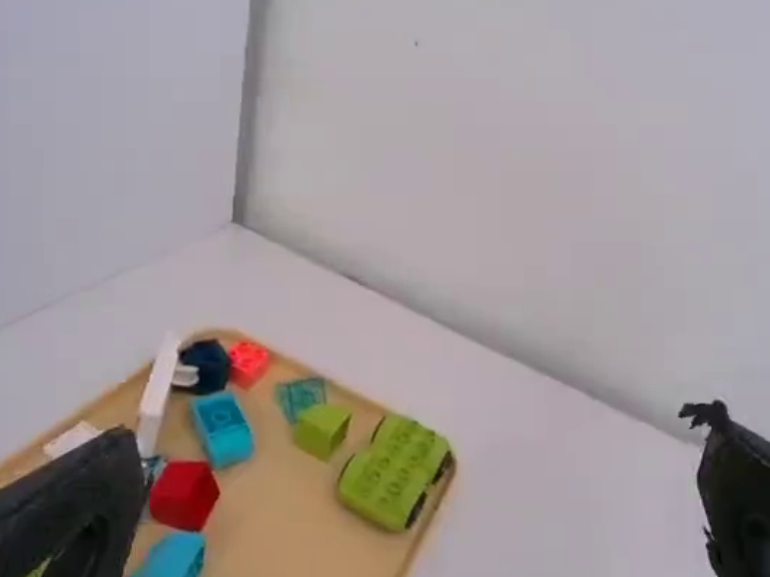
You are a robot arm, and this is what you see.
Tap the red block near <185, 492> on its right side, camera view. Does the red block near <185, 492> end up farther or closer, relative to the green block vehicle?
Farther

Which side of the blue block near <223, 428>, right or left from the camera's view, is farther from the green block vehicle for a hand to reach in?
Left

